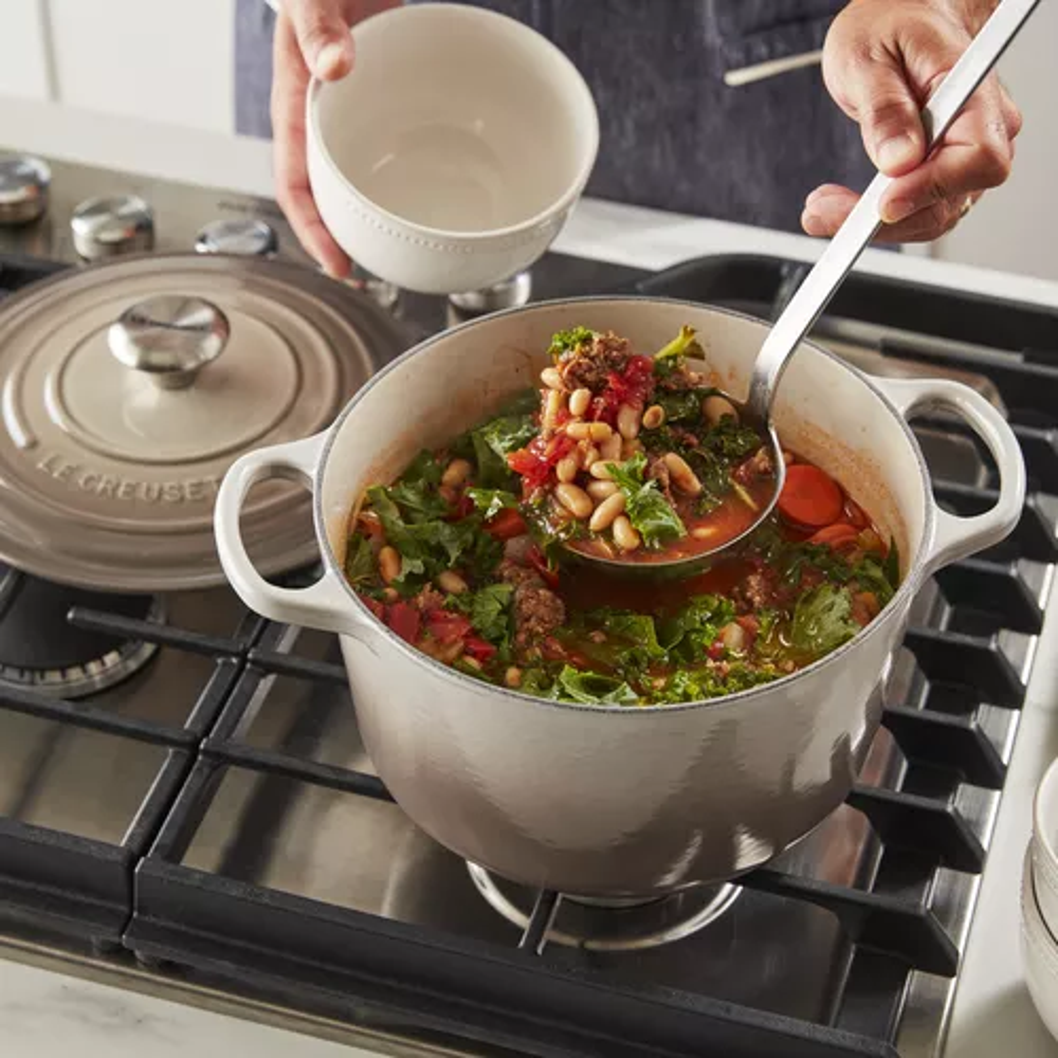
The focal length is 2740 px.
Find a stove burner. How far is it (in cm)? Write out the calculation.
Pixel: (612, 915)
Edge pixels: (491, 906), (718, 917)
Apparent size = sqrt((718 - 491)^2 + (917 - 906)^2) = 227 px
Actual size ≈ 9.6 cm
Depth = focal length * actual size / apparent size = 2740 * 9.6 / 227 = 115.9 cm
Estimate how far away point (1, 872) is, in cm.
114.4
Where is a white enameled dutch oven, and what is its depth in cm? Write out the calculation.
Pixel: (616, 756)
Edge pixels: (248, 604), (1016, 521)
Apparent size = sqrt((1016 - 248)^2 + (604 - 521)^2) = 772 px
Actual size ≈ 30.6 cm
Depth = focal length * actual size / apparent size = 2740 * 30.6 / 772 = 108.6 cm
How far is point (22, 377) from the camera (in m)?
1.347
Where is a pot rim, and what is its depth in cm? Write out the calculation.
Pixel: (623, 709)
Edge pixels: (314, 498), (927, 549)
Apparent size = sqrt((927 - 314)^2 + (549 - 498)^2) = 615 px
Actual size ≈ 24.1 cm
Depth = focal length * actual size / apparent size = 2740 * 24.1 / 615 = 107.4 cm
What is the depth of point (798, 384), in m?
1.246
